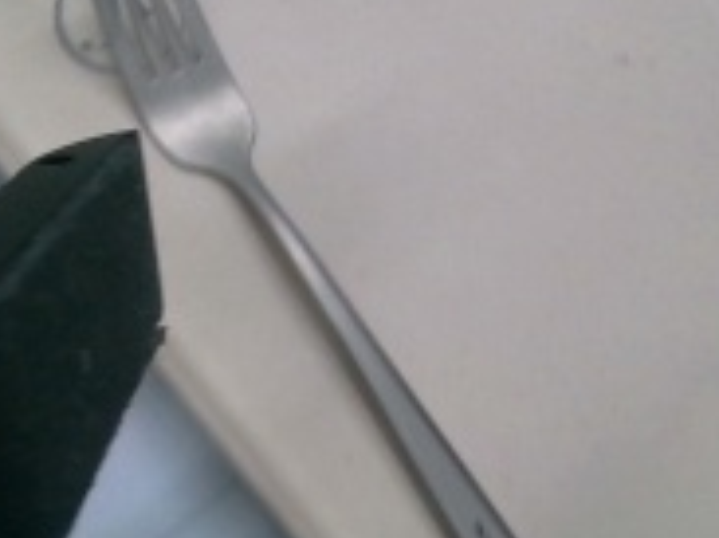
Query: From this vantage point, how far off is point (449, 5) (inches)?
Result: 9.0in
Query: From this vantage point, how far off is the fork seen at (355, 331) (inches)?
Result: 7.3in
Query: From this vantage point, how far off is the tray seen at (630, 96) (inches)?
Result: 9.1in
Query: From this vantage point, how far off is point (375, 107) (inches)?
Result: 8.3in
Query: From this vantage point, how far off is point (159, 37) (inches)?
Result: 7.9in
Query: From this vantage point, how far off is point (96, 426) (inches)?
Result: 3.7in
